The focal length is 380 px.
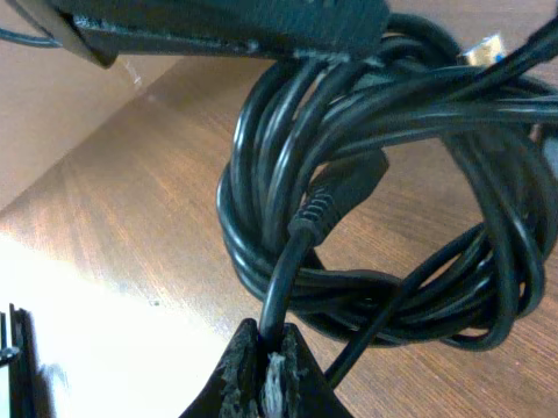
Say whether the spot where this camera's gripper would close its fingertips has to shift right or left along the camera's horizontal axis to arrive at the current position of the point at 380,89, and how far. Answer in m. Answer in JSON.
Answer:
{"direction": "right", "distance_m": 0.029}

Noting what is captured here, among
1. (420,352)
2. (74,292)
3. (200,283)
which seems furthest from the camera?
(74,292)

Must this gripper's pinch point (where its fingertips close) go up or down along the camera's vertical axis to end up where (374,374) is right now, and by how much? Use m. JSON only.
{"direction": "down", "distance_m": 0.066}

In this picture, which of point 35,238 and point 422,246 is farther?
point 35,238

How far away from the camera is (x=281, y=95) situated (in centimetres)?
10.5

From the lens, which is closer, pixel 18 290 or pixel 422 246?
pixel 422 246

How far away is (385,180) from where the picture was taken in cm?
32.1

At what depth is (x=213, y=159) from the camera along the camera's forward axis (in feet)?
1.542

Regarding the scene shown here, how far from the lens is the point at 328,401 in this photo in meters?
0.058

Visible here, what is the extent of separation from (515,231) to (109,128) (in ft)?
2.404

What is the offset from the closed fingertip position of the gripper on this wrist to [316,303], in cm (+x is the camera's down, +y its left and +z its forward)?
(-0.7, -1.3, 1.7)

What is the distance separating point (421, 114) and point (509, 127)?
0.023 metres

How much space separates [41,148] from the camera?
69.2cm

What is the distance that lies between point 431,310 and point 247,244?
66mm

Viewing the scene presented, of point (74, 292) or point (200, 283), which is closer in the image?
point (200, 283)

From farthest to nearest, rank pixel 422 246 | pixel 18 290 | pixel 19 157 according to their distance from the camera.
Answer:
pixel 19 157 > pixel 18 290 > pixel 422 246

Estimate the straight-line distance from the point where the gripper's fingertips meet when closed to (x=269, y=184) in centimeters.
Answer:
4.4

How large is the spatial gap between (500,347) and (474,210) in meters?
0.097

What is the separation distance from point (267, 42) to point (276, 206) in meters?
0.043

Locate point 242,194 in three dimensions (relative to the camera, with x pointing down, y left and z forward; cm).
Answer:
(-0.4, 1.1, 11.1)

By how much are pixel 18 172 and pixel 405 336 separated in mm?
778

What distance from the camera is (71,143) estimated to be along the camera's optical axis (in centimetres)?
71.9

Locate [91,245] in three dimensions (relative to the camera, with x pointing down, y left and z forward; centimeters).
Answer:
(4.6, 23.8, 47.3)

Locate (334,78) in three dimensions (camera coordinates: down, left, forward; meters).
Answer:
(-0.036, -0.015, 0.103)

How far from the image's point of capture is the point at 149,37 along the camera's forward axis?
9.9 cm

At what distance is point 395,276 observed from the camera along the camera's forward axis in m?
0.261

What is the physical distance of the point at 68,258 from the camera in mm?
481
